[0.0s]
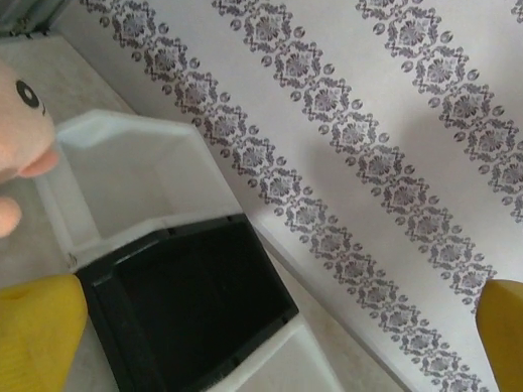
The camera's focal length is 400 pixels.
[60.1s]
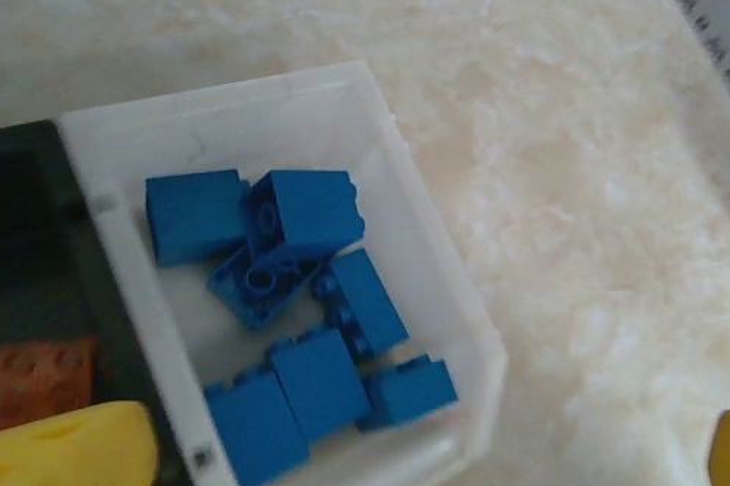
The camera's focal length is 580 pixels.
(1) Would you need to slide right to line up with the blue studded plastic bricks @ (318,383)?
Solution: No
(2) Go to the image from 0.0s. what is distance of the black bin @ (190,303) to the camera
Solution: Estimated at 393 millimetres.
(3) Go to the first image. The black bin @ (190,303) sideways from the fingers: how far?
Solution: 89 millimetres to the left.
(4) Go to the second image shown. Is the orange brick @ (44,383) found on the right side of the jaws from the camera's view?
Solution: No
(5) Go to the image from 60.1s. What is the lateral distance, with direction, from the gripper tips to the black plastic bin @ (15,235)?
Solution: Probably 167 millimetres to the left.
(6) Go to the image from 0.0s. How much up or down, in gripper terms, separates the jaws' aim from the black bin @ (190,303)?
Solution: Shift 235 millimetres down to line up.
